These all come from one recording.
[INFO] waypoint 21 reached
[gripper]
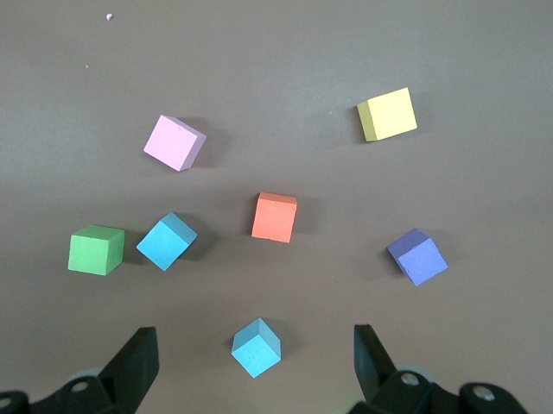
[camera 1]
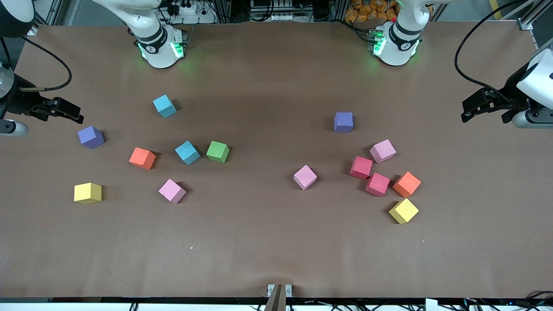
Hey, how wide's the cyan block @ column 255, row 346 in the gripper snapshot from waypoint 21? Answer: 80 mm
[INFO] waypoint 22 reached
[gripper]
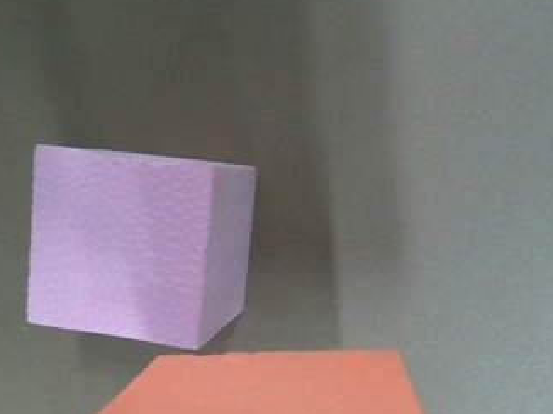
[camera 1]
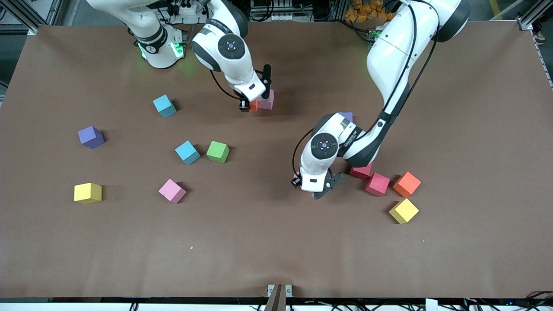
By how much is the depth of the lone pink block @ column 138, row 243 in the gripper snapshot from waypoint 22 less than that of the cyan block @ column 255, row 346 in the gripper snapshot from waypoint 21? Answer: 354 mm
